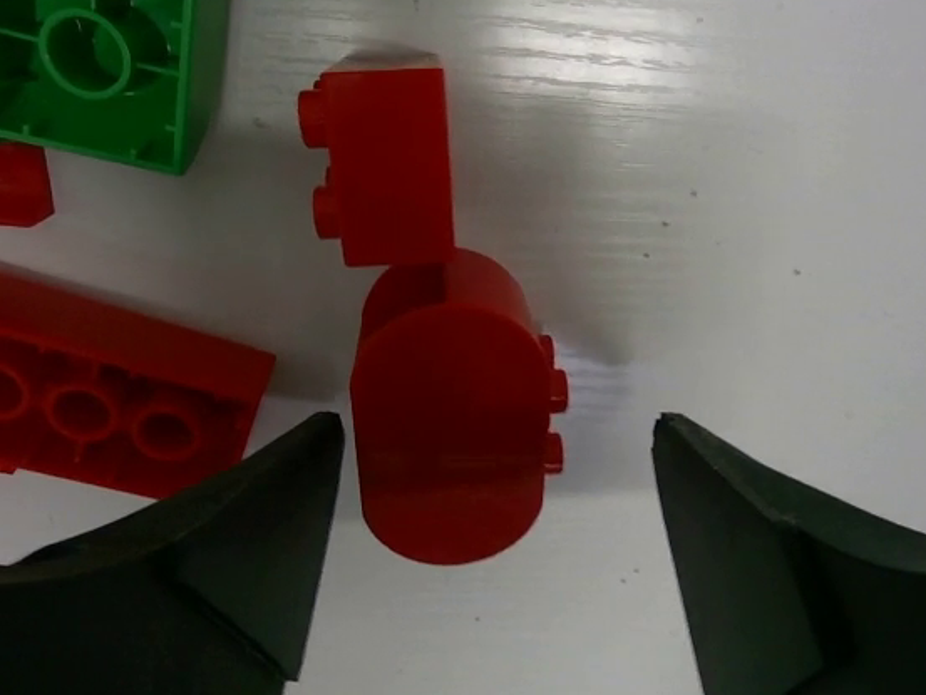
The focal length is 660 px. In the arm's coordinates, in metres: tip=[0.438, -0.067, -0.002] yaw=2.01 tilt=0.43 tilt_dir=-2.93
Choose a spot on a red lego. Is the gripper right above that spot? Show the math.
Red lego: at (379, 114)
Spot straight below the gripper: (495, 427)
Gap right in the image ≈ -0.019 m
Gap up in the image ≈ 0.070 m
Image right, in the arm's axes = (cos(yaw), sin(yaw)) = (cos(2.01), sin(2.01)) = (-0.425, 0.905)
Image up, in the arm's axes = (-sin(yaw), cos(yaw)) = (-0.905, -0.425)
Move = gap right * image right + gap up * image up = -0.019 * (-0.425, 0.905) + 0.070 * (-0.905, -0.425) = (-0.055, -0.047) m
New position = tip + move = (0.438, -0.067) + (-0.055, -0.047) = (0.383, -0.114) m
Distance to move = sqrt((-0.055)^2 + (-0.047)^2) = 0.072 m
Lined up (within 0.02 m)? 0.072 >= 0.02, so no
